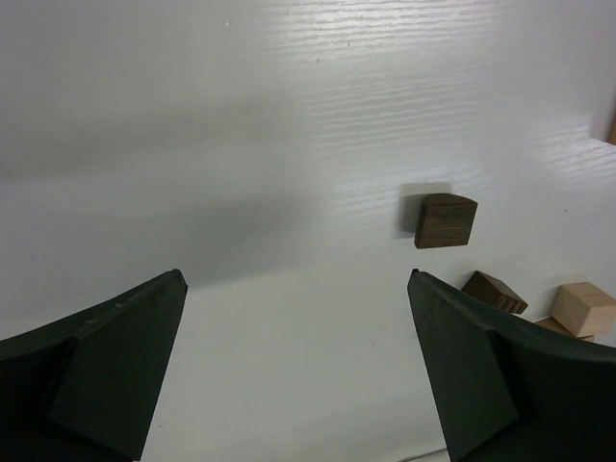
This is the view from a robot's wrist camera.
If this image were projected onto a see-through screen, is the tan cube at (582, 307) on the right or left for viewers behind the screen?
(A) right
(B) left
(B) left
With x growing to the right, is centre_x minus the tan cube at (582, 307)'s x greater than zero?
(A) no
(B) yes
(A) no
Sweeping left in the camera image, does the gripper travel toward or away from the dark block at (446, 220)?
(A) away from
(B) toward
(A) away from
